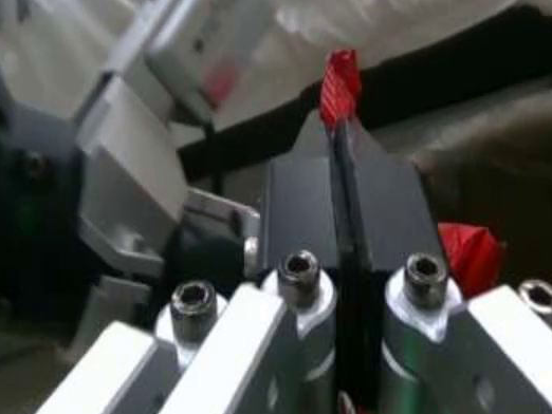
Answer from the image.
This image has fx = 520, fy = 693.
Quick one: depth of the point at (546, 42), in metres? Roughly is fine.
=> 1.20 metres.
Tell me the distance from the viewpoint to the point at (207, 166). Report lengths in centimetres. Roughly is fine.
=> 81 centimetres.
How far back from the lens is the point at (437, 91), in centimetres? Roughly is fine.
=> 102 centimetres.
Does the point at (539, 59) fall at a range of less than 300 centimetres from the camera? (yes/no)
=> Yes.
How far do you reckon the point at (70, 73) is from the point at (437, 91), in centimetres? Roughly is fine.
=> 70 centimetres.
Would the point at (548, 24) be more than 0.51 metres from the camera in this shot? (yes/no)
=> Yes.
